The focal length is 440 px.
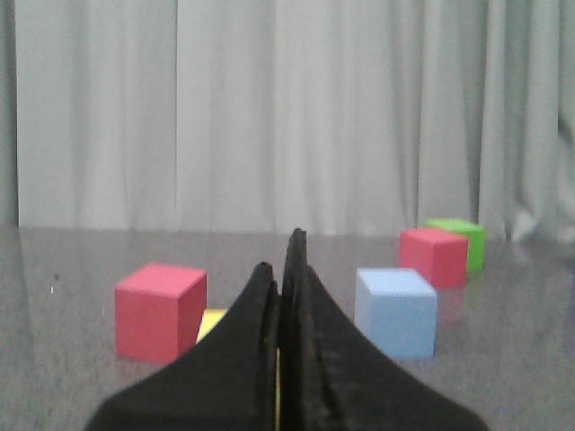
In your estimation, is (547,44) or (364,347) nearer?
(364,347)

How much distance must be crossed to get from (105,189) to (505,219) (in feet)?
2.402

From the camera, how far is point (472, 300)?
1.730 feet

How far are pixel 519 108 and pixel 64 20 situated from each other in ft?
2.647

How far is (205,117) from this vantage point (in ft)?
2.553

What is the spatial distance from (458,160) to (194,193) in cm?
47.3

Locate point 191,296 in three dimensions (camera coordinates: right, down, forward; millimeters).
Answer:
(-85, 89, 390)

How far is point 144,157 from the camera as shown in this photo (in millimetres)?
791

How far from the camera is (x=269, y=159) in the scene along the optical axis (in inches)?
31.22

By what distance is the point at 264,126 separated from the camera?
0.782 meters

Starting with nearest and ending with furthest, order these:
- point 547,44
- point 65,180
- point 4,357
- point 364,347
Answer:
1. point 364,347
2. point 4,357
3. point 547,44
4. point 65,180

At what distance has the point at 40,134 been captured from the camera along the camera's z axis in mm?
792

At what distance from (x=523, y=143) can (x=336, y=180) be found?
33.8 cm

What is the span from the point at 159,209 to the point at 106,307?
34.4 cm

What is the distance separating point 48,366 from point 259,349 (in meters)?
0.366

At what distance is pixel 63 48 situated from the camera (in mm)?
769

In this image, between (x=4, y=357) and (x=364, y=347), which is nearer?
(x=364, y=347)

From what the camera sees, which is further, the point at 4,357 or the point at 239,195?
the point at 239,195

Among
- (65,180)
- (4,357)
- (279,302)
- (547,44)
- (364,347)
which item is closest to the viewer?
(364,347)

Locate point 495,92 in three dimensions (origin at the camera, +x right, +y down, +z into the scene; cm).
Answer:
(35.2, -17.4, 75.4)

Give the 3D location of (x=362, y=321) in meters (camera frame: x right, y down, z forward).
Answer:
(0.071, 0.120, 0.420)

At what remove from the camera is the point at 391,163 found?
787 mm

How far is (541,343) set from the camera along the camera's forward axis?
0.426 m
